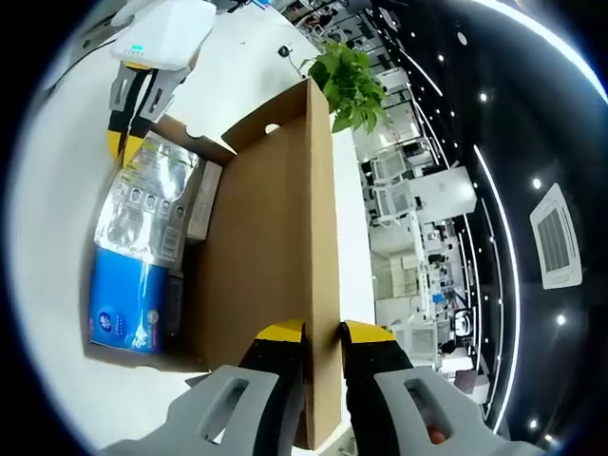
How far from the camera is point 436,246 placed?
484.1 cm

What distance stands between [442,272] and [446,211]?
1.66 meters

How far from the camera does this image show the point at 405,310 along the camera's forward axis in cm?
238.0

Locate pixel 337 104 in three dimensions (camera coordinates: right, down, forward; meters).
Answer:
(0.057, -0.388, 0.519)

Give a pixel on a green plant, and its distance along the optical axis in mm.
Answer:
(351, 81), 461 mm

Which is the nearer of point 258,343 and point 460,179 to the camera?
point 258,343

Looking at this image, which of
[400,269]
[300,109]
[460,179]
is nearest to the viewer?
[300,109]

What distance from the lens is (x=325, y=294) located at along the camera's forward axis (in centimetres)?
10.7

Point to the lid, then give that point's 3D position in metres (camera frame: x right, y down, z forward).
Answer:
(275, 246), at (-0.036, 0.013, 0.166)

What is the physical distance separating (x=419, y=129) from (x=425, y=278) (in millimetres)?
4554

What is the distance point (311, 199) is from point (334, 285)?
5.4 centimetres

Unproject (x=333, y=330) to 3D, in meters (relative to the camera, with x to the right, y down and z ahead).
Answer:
(0.009, 0.057, 0.106)

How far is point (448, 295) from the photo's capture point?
4.36m

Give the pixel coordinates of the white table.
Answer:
[57,237]

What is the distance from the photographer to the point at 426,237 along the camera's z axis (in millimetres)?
4982

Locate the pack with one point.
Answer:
(143, 218)

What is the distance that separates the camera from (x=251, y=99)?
17.16 inches

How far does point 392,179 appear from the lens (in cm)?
284.6

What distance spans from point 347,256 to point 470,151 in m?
5.35

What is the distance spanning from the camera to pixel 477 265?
4142 mm

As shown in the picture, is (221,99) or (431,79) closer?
(221,99)
